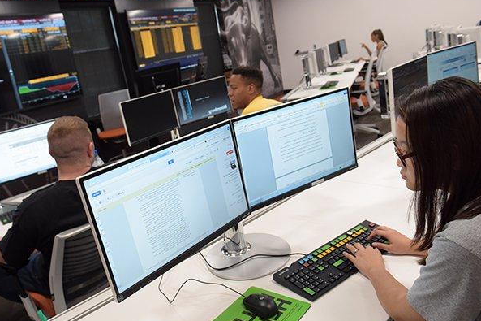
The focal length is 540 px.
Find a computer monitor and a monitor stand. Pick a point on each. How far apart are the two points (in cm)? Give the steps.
Computer monitor: at (164, 206), depth: about 161.6 cm
Monitor stand: at (245, 250), depth: about 194.3 cm
Difference across the image: about 31.9 cm
Depth difference = 194.3 - 161.6 = 32.7 cm
Distance = sqrt(difference across the image^2 + depth difference^2) = sqrt(31.9^2 + 32.7^2) = 45.7 cm
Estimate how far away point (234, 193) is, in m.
1.83
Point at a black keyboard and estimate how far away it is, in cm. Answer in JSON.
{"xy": [325, 264], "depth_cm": 175.7}
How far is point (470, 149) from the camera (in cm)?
141.9
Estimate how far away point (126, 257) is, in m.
1.53
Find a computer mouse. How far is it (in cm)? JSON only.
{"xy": [260, 305], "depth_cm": 157.5}
